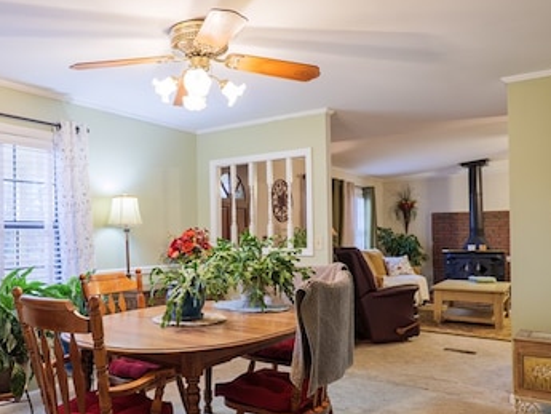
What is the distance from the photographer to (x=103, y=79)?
3.33 metres

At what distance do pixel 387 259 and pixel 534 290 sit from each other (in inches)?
159

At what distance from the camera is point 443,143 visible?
21.9 feet

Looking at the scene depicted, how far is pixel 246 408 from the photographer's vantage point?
2184mm

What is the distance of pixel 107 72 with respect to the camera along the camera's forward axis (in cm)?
321

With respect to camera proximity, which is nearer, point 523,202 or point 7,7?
point 7,7

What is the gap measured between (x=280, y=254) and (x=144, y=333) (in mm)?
866

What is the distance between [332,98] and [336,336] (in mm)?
2516

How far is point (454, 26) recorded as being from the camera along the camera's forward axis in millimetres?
2842

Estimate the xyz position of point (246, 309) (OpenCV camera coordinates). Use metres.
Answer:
(-0.18, 0.59, 2.76)

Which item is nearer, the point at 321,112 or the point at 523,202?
the point at 523,202

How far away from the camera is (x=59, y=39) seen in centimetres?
261

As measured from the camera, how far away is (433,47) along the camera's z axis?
3.13m

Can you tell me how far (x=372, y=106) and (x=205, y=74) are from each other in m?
2.57

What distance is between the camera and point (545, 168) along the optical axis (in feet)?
12.3

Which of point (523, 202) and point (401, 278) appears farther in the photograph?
point (401, 278)

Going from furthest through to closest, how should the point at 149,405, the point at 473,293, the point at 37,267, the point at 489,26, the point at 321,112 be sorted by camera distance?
the point at 473,293 → the point at 321,112 → the point at 37,267 → the point at 489,26 → the point at 149,405

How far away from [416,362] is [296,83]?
9.53 feet

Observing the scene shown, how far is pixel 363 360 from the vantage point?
4846 mm

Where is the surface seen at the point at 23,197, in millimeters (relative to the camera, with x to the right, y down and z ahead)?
(-1916, -78, 3374)

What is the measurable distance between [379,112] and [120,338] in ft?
11.5

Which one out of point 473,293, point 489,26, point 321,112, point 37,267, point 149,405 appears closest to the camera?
point 149,405

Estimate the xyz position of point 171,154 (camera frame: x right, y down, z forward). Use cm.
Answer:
(-108, -54, 484)
